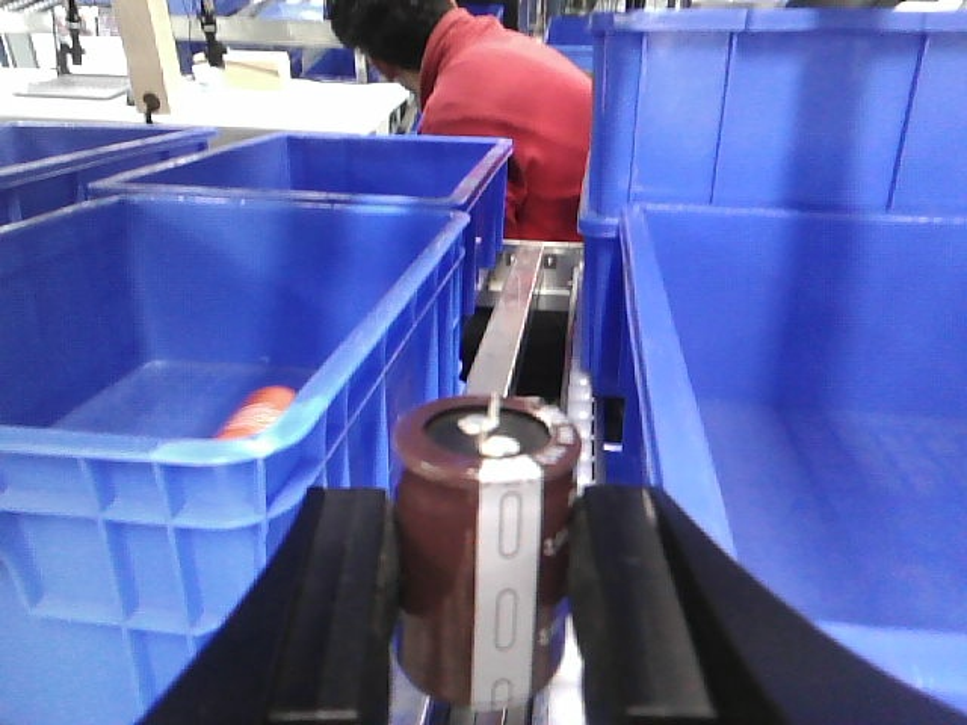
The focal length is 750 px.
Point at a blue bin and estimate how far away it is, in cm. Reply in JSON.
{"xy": [153, 308], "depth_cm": 66.8}
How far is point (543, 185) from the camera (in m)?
1.119
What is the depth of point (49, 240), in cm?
55.4
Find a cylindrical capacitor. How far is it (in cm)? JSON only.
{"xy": [485, 494], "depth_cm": 9.8}
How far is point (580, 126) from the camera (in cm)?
110.6
